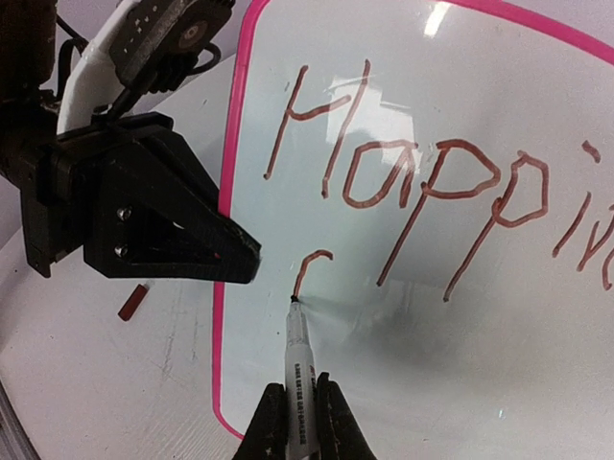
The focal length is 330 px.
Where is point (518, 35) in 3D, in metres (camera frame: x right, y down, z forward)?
(0.069, -0.061, 0.075)

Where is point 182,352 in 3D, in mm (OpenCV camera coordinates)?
(-109, 112, 281)

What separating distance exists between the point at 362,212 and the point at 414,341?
0.060 metres

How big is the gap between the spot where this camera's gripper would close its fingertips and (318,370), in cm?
6.4

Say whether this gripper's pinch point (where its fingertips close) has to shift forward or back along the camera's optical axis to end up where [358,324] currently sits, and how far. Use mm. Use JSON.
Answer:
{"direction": "forward", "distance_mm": 42}

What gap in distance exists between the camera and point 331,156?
11.6 centimetres

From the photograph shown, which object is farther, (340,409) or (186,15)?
(186,15)

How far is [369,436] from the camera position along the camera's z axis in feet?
0.520

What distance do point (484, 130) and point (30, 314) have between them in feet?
1.564

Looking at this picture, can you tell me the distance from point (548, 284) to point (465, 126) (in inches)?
2.59

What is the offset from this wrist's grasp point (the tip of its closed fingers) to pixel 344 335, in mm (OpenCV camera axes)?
(18, -5, 47)

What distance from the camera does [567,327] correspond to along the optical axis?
9.8 centimetres

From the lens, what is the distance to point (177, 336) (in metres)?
0.291

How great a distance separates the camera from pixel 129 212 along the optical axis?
0.132 metres

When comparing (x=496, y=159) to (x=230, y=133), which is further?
(x=230, y=133)

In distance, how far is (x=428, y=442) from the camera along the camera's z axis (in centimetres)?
14.4

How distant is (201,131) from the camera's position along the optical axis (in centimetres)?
46.8

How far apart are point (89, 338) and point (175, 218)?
265 mm

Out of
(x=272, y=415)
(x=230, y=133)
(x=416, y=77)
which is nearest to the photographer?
(x=272, y=415)

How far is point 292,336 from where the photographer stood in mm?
112

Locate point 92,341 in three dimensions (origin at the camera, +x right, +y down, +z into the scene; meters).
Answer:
(-0.220, 0.117, 0.290)

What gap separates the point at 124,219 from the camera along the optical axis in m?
0.131

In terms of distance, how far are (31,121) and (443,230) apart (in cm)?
19.8

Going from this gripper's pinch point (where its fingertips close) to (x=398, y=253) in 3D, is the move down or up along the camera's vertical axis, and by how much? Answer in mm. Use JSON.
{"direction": "up", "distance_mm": 43}

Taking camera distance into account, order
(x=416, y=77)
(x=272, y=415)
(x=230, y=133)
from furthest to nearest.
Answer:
(x=230, y=133), (x=416, y=77), (x=272, y=415)

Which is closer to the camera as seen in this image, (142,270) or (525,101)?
(525,101)

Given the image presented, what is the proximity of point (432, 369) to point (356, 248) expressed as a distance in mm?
66
